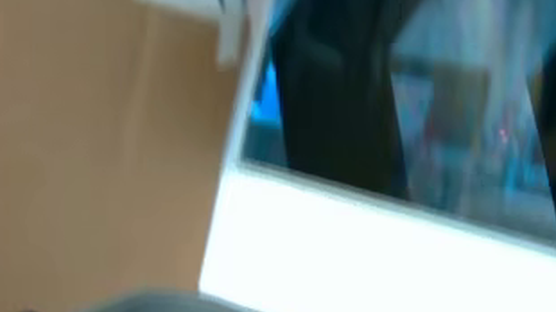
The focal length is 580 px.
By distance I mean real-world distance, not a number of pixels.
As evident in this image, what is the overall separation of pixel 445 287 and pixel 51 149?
1.701 ft

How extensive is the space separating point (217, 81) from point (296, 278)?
31.7 centimetres

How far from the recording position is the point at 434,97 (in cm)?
81.4

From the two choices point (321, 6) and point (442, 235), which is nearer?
point (442, 235)

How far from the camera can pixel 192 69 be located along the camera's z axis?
830 mm

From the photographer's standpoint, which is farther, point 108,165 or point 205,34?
point 205,34

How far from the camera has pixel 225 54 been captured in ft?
2.91

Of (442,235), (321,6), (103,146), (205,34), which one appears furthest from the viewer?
(321,6)

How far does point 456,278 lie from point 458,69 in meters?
0.29

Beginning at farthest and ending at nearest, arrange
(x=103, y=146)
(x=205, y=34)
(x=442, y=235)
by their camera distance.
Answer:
(x=205, y=34) > (x=442, y=235) > (x=103, y=146)

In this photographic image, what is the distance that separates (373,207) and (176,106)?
309 millimetres

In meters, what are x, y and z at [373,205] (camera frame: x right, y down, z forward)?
(0.139, 0.070, 0.829)

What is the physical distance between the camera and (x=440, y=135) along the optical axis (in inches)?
31.84

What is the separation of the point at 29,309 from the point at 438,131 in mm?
560

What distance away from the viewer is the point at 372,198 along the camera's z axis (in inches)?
33.37

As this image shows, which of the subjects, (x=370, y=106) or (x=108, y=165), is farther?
(x=370, y=106)

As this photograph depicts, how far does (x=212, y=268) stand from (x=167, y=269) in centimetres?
8.9

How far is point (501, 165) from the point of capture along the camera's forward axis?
2.531ft

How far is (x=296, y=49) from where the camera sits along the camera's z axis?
36.10 inches

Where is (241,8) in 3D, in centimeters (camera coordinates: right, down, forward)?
(-5.5, -22.7, 89.5)

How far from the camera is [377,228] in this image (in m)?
0.82

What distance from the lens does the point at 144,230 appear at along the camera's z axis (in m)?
0.81

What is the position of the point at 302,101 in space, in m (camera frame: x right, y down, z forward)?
(0.039, -0.086, 0.907)
